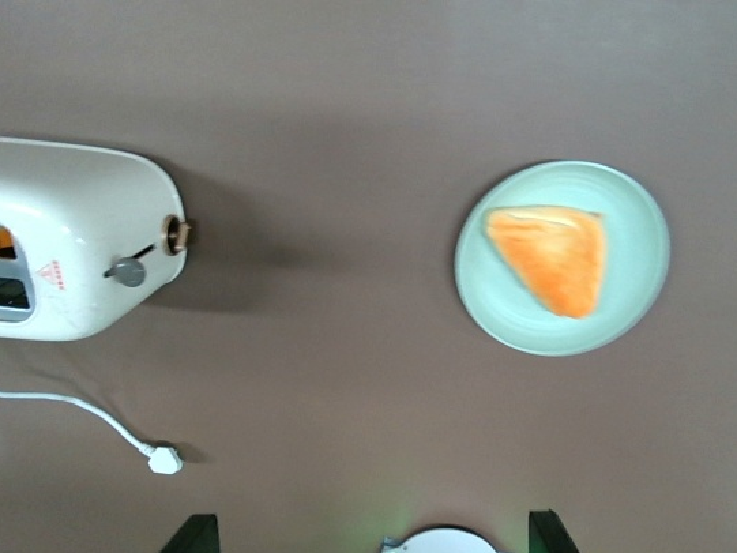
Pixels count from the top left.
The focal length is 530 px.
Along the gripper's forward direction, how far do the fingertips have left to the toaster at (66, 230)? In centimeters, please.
Still 23.8 centimeters.
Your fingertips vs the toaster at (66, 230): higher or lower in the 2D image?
The fingertips are lower in the 2D image.
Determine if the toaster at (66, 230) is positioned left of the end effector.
Yes.
